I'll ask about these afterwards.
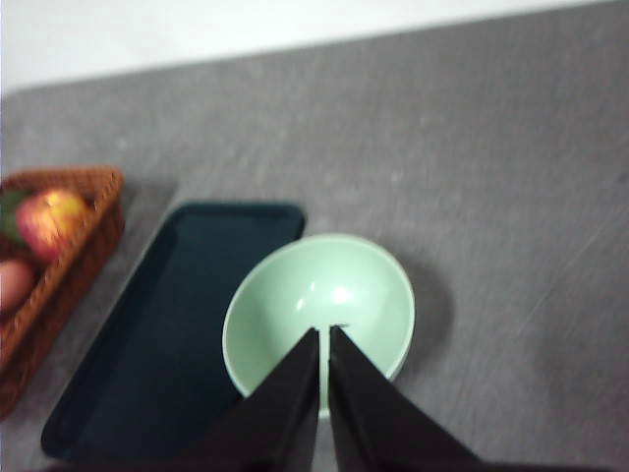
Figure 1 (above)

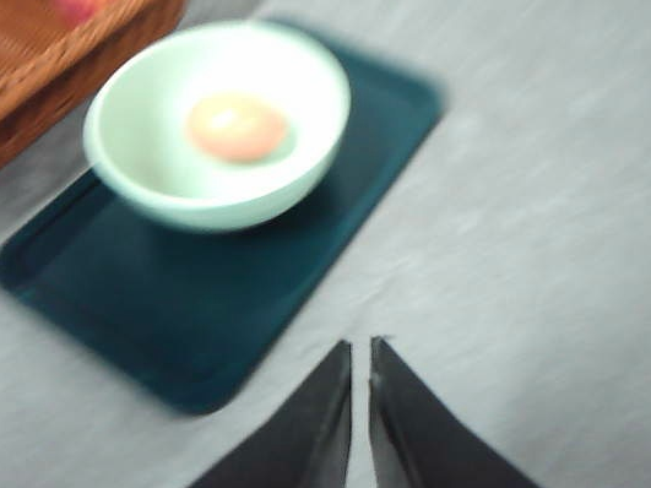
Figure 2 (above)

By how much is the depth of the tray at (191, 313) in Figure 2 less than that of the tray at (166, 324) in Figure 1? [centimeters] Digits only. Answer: 10.2
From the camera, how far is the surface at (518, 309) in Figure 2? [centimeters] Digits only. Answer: 30.0
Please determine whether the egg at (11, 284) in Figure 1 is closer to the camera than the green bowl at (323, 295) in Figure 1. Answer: no
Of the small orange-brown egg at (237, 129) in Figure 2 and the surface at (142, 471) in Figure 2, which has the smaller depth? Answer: surface at (142, 471) in Figure 2
